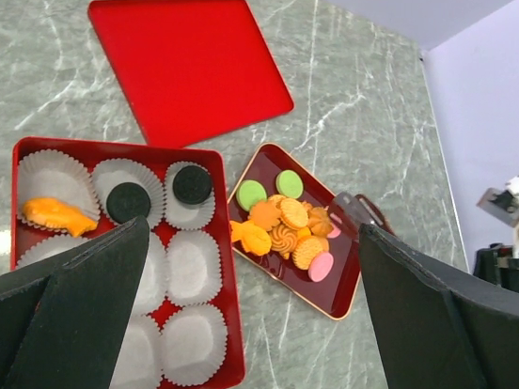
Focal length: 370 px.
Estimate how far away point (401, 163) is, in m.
0.72
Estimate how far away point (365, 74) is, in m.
0.73
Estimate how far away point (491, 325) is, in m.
0.06
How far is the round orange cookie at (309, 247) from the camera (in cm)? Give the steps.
True size ≈ 4.6 cm
Endpoints: (295, 264), (317, 238)
Size in the image = √((317 - 295)² + (264 - 238)²) = 34 px
Distance = focal length · true size / size in the image = 370 · 4.6 / 34 = 50.1 cm
